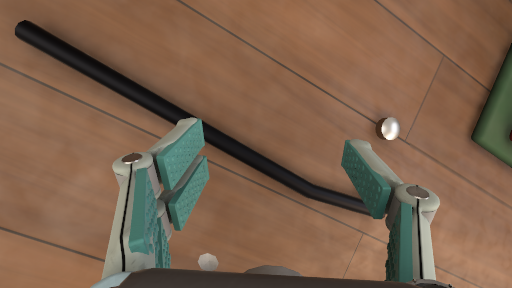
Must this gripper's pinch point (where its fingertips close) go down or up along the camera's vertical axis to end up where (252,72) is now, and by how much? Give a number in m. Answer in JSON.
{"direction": "up", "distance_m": 0.087}

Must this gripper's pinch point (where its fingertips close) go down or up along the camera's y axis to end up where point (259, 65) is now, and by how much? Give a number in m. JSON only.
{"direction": "up", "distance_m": 0.095}

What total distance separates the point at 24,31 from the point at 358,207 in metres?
0.355

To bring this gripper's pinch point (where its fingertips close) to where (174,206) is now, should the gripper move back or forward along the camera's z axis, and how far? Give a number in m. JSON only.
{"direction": "back", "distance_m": 0.027}

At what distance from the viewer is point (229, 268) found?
24.4 centimetres

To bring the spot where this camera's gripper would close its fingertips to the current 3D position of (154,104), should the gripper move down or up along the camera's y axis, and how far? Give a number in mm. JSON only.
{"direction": "up", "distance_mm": 46}

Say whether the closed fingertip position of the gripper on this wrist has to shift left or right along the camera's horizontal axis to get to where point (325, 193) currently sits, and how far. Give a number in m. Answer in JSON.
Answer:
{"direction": "right", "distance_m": 0.068}

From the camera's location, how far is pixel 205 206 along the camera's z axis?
0.234 metres

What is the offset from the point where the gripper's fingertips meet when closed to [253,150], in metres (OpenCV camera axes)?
(-0.013, -0.003, 0.098)

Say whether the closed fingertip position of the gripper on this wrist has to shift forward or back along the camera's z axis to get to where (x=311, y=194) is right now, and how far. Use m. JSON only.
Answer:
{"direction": "forward", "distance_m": 0.110}

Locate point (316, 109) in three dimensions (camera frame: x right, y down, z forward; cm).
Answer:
(7.1, -4.0, 25.8)

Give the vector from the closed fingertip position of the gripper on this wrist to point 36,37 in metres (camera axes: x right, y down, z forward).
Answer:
(-0.188, -0.096, 0.047)

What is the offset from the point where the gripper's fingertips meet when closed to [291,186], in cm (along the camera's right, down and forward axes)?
(2.8, 3.6, 10.7)

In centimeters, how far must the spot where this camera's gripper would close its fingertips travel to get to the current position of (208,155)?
11.7

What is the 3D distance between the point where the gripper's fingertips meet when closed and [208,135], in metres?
0.101

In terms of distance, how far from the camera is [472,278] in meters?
0.330

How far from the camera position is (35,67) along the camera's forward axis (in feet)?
0.637

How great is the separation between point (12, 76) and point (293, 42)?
0.867 feet

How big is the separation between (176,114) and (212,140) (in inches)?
1.61

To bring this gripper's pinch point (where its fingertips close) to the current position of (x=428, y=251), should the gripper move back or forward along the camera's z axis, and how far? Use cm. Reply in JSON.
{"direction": "back", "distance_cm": 6.2}
